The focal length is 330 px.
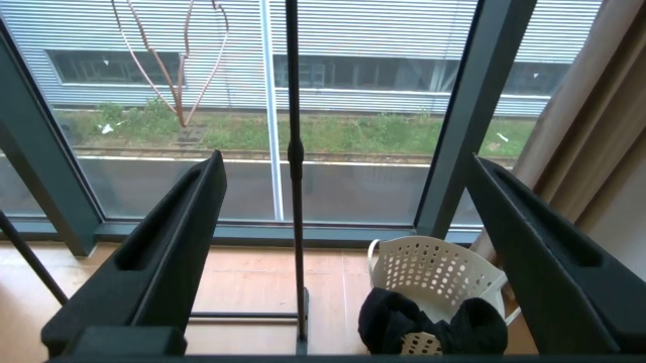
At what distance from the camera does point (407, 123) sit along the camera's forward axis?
1.18m

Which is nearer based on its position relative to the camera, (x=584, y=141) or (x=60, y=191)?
(x=584, y=141)

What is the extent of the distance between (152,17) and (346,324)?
1.18 meters

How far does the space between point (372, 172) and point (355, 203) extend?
17.2cm

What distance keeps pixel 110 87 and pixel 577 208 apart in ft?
5.09

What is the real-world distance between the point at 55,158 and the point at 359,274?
4.148 feet

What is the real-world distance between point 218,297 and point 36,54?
1044mm

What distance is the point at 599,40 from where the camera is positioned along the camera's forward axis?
0.70 meters

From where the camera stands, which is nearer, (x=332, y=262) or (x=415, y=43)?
(x=415, y=43)

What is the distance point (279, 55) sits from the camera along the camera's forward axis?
3.375ft

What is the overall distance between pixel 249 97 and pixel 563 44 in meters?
0.95

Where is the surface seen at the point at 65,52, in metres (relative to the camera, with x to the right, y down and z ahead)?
(-0.833, -0.416, 1.046)

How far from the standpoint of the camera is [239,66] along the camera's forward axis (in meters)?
1.05

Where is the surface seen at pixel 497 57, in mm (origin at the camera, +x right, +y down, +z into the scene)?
(440, -309, 813)

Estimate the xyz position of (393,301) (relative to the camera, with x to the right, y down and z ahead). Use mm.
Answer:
(180, 306, 821)

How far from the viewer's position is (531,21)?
865 millimetres

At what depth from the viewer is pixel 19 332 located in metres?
1.18

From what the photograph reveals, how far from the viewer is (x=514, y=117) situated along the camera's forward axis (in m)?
1.05

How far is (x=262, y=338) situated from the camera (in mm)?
1150

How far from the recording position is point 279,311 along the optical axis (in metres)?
1.24
